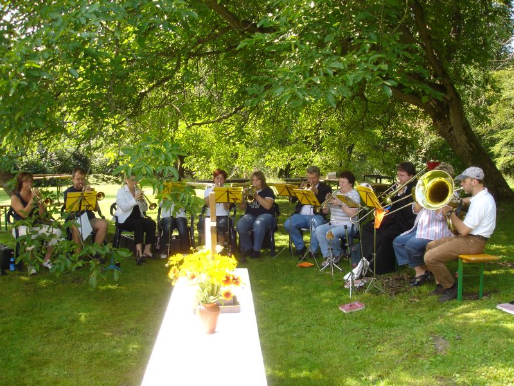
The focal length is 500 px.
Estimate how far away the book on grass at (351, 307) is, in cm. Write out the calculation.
Edge pixels: (340, 310), (363, 303)
Actual size ≈ 29.3 cm
Apparent size = √((363 - 340)² + (310 - 303)²) = 24 px
Distance = focal length × actual size / apparent size = 500 × 29.3 / 24 = 610.4 cm
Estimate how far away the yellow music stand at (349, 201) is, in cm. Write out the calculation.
Edge pixels: (338, 194), (358, 208)
Actual size ≈ 34.6 cm
Apparent size = √((358 - 338)² + (208 - 194)²) = 24 px
Distance = focal length × actual size / apparent size = 500 × 34.6 / 24 = 720.8 cm
